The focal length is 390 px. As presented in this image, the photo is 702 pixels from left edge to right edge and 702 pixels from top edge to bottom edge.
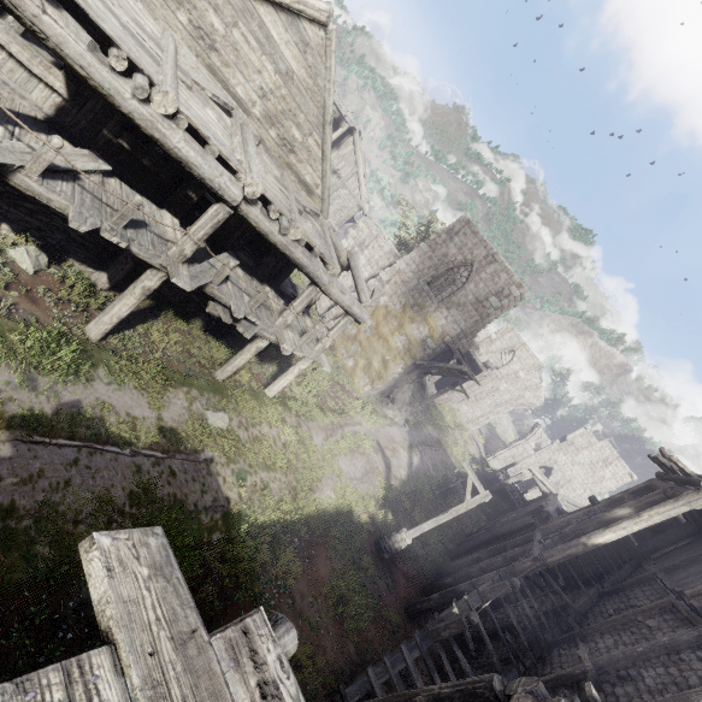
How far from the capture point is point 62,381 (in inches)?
303

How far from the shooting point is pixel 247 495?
10.6m

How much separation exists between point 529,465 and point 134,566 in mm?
44790

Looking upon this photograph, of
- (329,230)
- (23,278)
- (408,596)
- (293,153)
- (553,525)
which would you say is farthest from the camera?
(553,525)

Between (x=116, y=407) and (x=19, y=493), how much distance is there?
8.79 feet

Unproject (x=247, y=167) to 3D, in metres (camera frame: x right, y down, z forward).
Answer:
(-2.33, -4.12, 8.55)

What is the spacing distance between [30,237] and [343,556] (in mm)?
12771

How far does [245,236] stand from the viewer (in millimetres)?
11980

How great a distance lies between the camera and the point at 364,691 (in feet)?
31.2

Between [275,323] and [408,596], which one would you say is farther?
[408,596]

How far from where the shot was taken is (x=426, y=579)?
56.2 ft

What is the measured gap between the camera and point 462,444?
38.1 meters

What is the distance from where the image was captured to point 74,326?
29.9 feet

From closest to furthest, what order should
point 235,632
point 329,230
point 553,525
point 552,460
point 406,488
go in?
point 235,632 → point 329,230 → point 553,525 → point 406,488 → point 552,460

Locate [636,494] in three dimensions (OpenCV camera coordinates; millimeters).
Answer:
(11545, 5784, 15921)

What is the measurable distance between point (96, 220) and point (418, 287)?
18706mm

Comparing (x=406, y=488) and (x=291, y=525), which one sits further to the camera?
(x=406, y=488)

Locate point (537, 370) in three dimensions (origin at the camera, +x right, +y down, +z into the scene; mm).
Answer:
(20563, 2088, 42884)

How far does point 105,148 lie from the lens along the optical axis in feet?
28.0

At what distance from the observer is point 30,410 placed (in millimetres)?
6948

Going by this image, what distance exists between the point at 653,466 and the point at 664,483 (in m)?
74.4

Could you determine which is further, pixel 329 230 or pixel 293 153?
pixel 329 230

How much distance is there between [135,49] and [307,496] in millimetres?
12229
